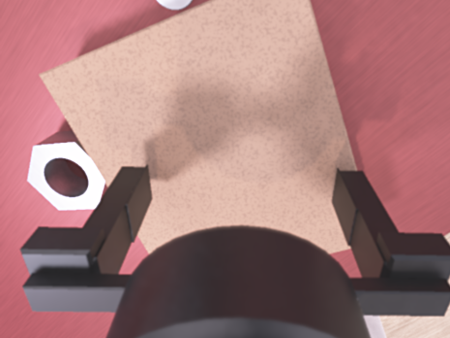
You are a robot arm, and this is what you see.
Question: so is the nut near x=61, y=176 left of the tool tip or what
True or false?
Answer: True

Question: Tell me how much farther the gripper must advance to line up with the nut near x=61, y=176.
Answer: 1.3in

